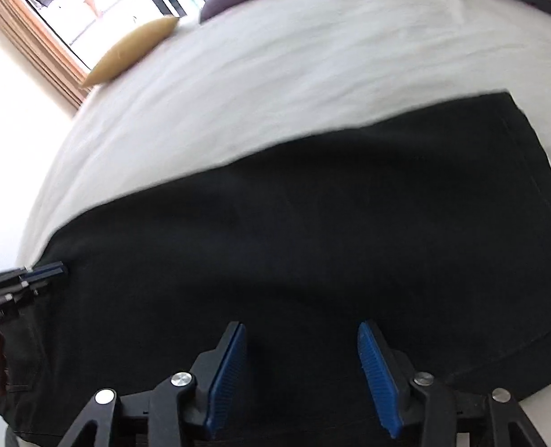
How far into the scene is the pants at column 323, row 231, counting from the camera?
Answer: roughly 14.5 centimetres
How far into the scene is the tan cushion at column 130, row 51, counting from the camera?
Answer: roughly 77.6 centimetres
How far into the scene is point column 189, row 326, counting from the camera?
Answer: roughly 14.6 centimetres
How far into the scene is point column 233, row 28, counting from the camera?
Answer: roughly 51.3 centimetres
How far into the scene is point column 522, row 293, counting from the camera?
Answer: roughly 9.2 centimetres
